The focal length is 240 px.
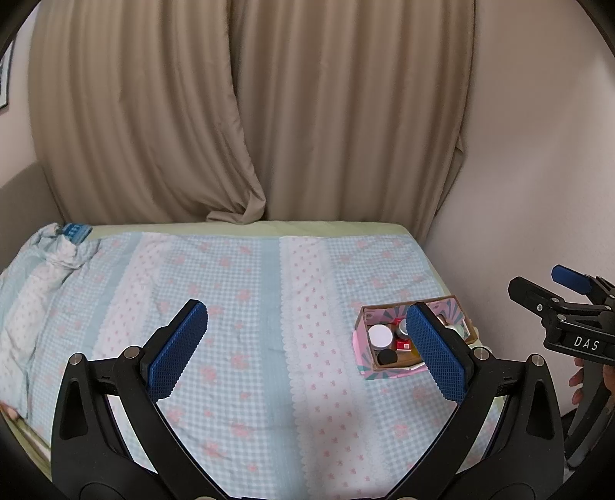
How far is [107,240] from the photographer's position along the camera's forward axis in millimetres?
761

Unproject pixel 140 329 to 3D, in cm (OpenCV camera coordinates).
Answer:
(-48.0, 26.9, 51.8)

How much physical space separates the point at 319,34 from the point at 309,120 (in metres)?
0.352

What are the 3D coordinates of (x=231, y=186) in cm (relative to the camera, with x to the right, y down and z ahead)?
(-29.8, -19.6, 88.5)

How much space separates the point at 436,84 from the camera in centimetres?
70.2

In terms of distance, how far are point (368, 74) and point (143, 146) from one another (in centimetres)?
92.9

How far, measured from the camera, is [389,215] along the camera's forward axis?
3.760 ft

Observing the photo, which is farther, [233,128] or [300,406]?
[233,128]

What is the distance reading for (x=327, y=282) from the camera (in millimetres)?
752

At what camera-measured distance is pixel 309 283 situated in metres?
0.744

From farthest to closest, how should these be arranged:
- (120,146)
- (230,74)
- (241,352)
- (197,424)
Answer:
(120,146) → (230,74) → (241,352) → (197,424)

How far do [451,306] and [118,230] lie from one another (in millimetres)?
1351

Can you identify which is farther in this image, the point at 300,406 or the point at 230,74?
the point at 230,74

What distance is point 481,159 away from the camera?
2.344ft

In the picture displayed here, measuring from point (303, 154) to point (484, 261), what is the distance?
0.844m

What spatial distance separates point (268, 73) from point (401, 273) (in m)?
0.871

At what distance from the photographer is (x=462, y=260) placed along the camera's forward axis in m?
0.865

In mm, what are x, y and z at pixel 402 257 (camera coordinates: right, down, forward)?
(366, 83, 862)

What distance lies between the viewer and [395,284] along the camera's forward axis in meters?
0.754

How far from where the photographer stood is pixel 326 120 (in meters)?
0.815

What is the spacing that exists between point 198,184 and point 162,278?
0.405m

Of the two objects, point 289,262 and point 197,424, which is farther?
point 289,262

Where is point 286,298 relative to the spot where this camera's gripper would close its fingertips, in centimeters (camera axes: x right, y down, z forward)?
(-6.2, 15.2, 56.0)

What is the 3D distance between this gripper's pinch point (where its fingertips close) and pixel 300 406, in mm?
471

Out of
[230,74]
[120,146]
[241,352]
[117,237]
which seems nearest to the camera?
[241,352]

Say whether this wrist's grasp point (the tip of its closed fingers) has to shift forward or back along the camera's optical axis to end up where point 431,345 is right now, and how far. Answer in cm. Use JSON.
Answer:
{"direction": "back", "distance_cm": 4.9}

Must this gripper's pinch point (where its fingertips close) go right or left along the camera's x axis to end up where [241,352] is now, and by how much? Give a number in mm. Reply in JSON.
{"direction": "left", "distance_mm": 167}
